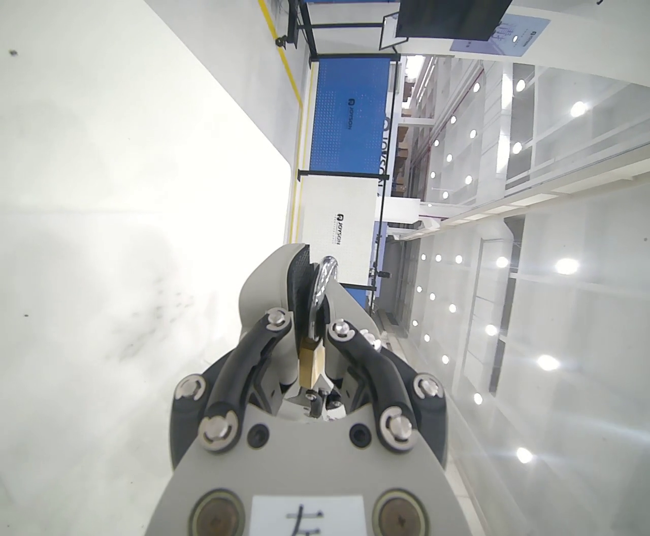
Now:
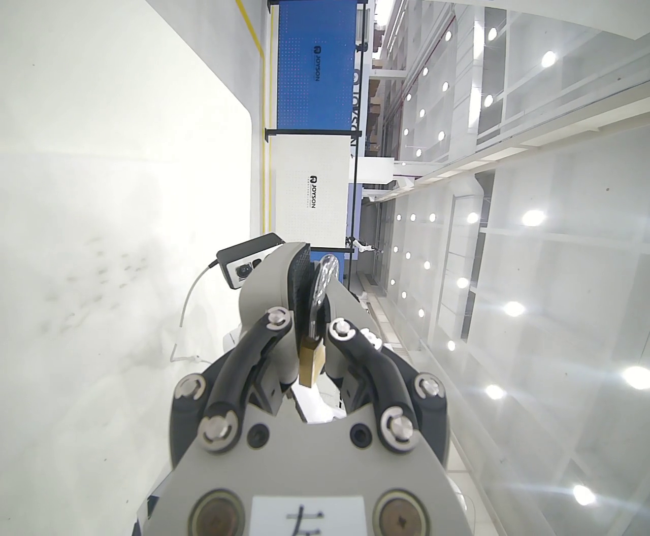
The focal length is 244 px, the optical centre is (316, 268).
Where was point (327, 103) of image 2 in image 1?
[357, 148]
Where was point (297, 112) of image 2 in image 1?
[329, 156]
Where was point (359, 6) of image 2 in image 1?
[392, 62]
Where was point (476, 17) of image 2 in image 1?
[504, 70]
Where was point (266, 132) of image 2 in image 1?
[299, 172]
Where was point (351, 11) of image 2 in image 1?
[385, 66]
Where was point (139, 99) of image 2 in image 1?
[206, 163]
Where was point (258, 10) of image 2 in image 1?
[300, 67]
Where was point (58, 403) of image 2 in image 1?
[106, 424]
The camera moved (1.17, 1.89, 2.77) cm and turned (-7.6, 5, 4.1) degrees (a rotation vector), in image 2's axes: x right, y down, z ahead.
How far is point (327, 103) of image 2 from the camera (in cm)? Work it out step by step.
In image 1: (357, 148)
Lens distortion: small
With the camera's turn undone = (357, 148) rotated by (7.6, -5, -4.1) degrees = (327, 104)
Parallax in y = 104 - 103 = 1 px, too small to triangulate
Estimated depth ≈ 279.5 cm
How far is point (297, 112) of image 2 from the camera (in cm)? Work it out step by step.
In image 1: (329, 156)
Lens distortion: small
With the camera's turn undone = (329, 156) rotated by (7.6, -5, -4.1) degrees = (298, 114)
Parallax in y = 114 - 112 = 2 px, too small to triangulate
Estimated depth ≈ 284.2 cm
